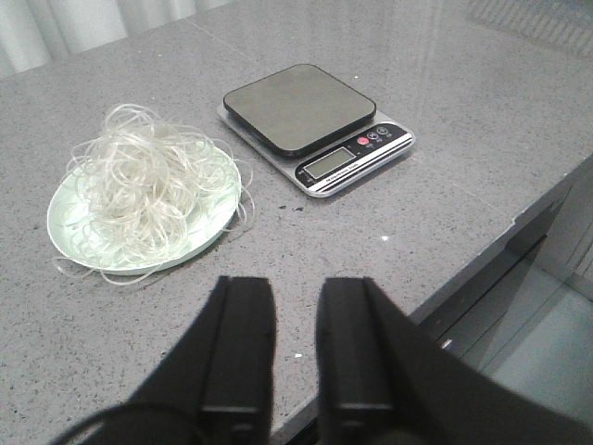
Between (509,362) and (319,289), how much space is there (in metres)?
1.07

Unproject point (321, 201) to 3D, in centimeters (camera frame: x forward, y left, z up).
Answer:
(45.7, -2.4, 0.0)

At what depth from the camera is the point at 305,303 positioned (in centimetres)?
37.4

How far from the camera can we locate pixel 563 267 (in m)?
1.29

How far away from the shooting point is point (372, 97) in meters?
0.59

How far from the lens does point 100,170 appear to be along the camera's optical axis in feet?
1.27

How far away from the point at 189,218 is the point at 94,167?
0.09m

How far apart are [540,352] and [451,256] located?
1054 mm

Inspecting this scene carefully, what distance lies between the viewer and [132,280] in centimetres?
39.7

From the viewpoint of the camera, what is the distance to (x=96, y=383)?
1.095 ft

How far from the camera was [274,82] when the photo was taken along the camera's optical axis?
1.815 feet

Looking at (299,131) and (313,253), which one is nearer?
(313,253)

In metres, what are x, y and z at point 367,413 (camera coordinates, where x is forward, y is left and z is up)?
(0.075, -0.012, -0.035)

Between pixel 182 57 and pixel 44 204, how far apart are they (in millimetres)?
324

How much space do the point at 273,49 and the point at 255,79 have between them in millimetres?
90

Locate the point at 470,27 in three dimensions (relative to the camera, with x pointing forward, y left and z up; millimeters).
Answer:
(719, -272, 274)

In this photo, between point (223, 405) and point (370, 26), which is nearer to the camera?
point (223, 405)

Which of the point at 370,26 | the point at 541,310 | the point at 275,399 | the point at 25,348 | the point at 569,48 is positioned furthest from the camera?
the point at 541,310

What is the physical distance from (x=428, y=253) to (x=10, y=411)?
0.34 metres

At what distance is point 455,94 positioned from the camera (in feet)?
1.92

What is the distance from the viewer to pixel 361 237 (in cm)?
42.1

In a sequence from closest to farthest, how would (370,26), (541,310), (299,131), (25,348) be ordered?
(25,348) → (299,131) → (370,26) → (541,310)
